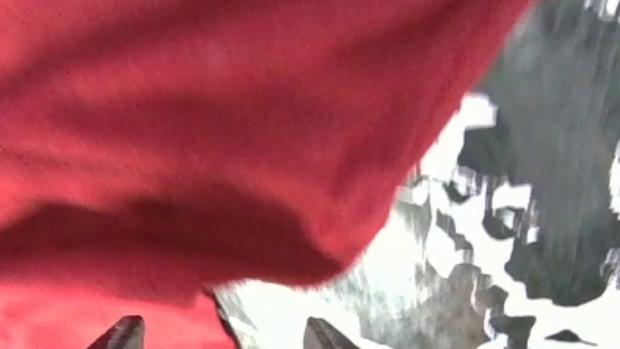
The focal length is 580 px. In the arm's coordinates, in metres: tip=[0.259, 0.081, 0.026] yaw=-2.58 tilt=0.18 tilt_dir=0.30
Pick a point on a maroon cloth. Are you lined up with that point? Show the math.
Maroon cloth: pixel (52, 118)
Going straight down, the gripper lands at: (235, 270)
Gap right in the image: about -0.040 m
Gap up in the image: about 0.051 m
Image right, in the arm's axes = (cos(yaw), sin(yaw)) = (cos(-2.58), sin(-2.58)) = (-0.846, -0.533)
Image up, in the arm's axes = (-sin(yaw), cos(yaw)) = (0.533, -0.846)
Move = gap right * image right + gap up * image up = -0.040 * (-0.846, -0.533) + 0.051 * (0.533, -0.846) = (0.061, -0.022) m
Target = tip + move = (0.259, 0.081) + (0.061, -0.022) = (0.320, 0.059) m
Length of the move = sqrt(0.061^2 + (-0.022)^2) = 0.065 m
Lined up (within 0.02 m)? 0.065 >= 0.02, so no
